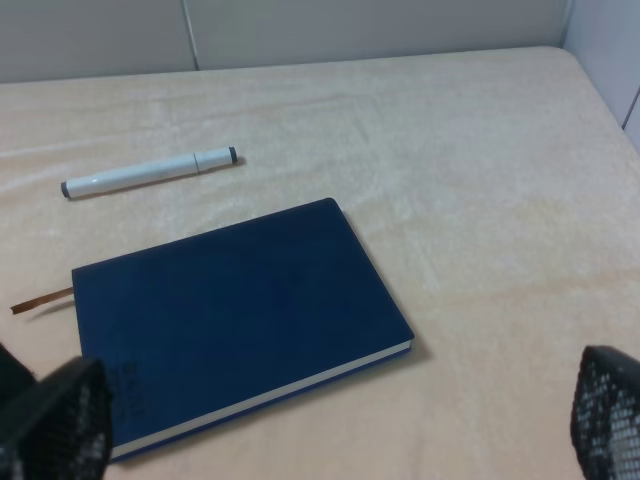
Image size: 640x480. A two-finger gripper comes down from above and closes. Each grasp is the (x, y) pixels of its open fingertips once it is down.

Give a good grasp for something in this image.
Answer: [[148, 158], [160, 196]]

